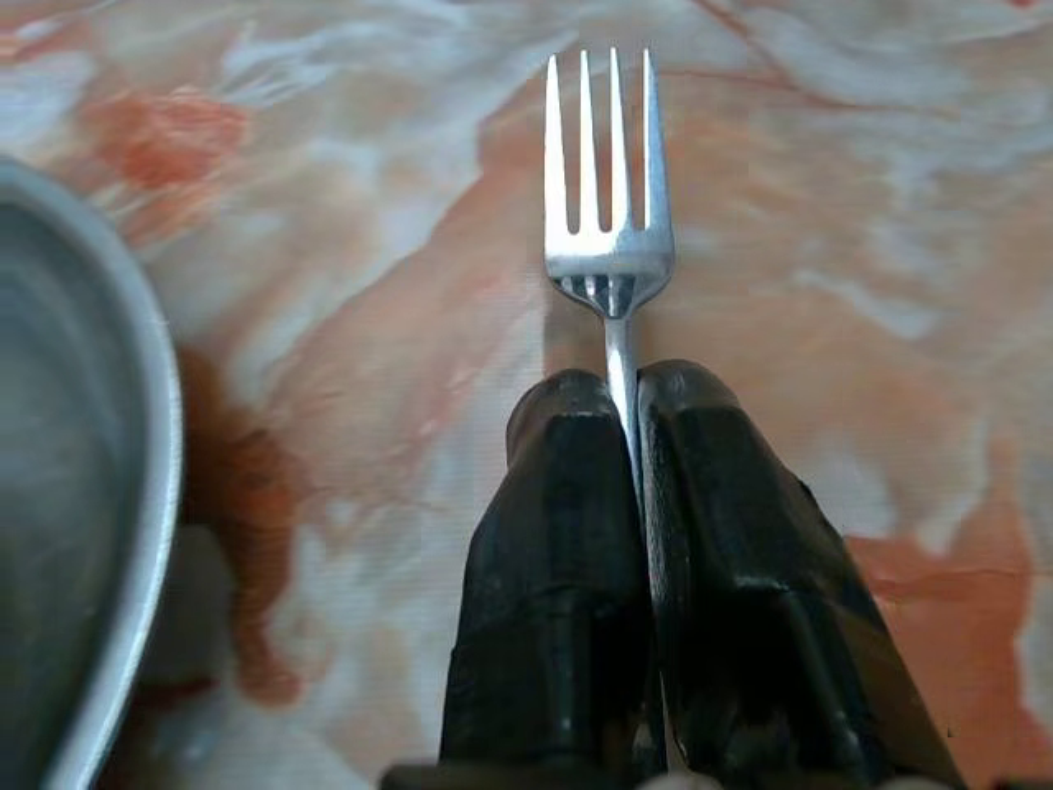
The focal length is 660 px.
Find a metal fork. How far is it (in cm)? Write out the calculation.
Pixel: (612, 270)
Edge pixels: (548, 274), (670, 274)
Size in pixels = 670 - 548 = 122 px
Real size ≈ 2.4 cm
Distance from the camera = focal length · real size / size in pixels = 660 · 2.4 / 122 = 13.0 cm
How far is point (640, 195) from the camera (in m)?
0.14
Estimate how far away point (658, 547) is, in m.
0.08
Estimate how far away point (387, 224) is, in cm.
16.1
